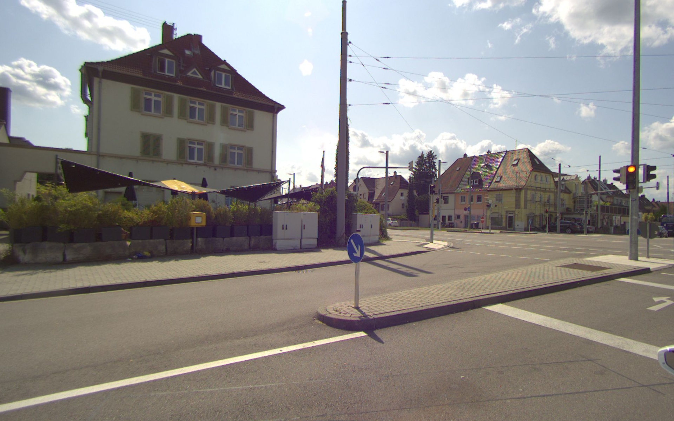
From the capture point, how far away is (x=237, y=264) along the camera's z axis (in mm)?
9527

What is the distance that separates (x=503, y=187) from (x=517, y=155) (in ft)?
21.1

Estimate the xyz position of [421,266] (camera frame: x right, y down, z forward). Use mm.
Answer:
(2376, 1472, 9985)

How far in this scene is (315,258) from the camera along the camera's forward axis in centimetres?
1108

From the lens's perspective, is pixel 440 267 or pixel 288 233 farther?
pixel 288 233

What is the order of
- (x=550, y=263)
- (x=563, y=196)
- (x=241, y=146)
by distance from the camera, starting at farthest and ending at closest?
(x=563, y=196) > (x=241, y=146) > (x=550, y=263)

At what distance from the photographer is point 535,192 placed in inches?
2107

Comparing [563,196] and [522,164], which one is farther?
[563,196]

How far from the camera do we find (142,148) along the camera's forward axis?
2464cm

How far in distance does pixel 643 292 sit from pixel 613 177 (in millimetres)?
7350

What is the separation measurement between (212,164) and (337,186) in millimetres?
15379

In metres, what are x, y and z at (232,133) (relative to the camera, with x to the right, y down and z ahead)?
(-8.72, -6.19, 28.05)

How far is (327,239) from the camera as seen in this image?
1606 centimetres

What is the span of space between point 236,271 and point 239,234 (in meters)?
4.59

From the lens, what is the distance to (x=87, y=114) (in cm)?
2636

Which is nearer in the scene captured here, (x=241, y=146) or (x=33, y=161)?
(x=33, y=161)

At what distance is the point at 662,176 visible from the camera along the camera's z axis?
7479cm

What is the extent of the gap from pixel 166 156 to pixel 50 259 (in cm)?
1722

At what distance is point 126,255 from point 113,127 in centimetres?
1730

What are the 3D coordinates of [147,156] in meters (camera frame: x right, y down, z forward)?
(-13.70, -3.91, 24.73)

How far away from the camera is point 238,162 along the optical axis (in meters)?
28.5

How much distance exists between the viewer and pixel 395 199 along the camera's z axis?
251ft

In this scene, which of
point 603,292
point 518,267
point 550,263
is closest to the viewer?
point 603,292
